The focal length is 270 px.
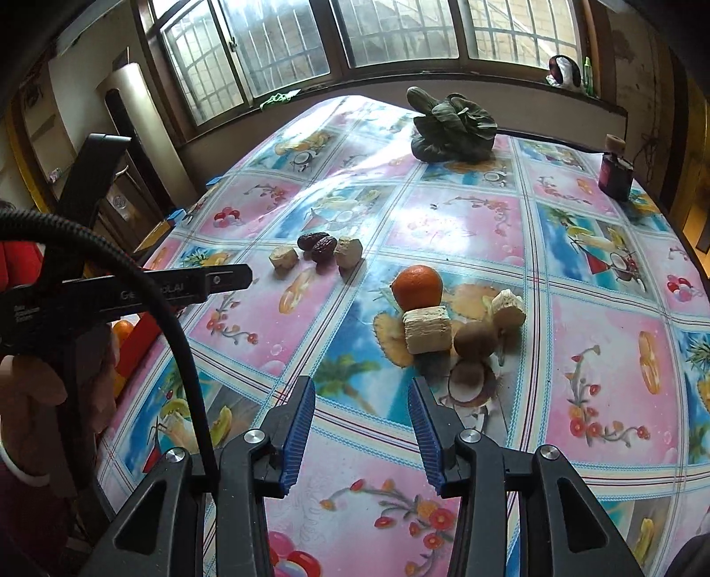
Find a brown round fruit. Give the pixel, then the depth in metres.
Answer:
[475, 339], 0.148 metres

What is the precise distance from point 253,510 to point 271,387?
0.133 metres

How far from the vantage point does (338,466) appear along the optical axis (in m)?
0.137

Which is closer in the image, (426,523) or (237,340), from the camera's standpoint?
(426,523)

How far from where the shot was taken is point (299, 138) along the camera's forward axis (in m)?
0.411

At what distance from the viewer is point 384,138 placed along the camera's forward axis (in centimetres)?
41.5

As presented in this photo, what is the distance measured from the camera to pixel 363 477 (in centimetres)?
13.1

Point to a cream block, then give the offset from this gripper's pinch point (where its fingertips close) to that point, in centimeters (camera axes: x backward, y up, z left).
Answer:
(427,330), offset (-2.5, 2.8, -3.9)

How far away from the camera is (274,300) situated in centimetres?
23.3

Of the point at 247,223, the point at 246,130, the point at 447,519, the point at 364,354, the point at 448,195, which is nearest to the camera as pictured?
the point at 447,519

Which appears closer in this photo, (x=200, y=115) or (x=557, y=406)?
(x=557, y=406)

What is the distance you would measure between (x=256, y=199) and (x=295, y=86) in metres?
1.358

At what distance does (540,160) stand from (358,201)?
321 millimetres

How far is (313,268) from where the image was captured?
0.248 meters

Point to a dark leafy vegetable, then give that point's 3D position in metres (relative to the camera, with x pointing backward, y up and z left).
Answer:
[452,127], at (-0.317, 0.279, -0.141)

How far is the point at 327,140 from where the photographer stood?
0.406 m

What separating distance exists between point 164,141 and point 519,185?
2099mm

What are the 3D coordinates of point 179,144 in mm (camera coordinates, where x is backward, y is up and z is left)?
(-1428, 1286, 1333)

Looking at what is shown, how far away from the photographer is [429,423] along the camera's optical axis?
0.086 m

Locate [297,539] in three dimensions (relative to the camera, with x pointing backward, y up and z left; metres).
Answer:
(-0.112, -0.124, 0.033)

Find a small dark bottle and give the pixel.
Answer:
(615, 170)
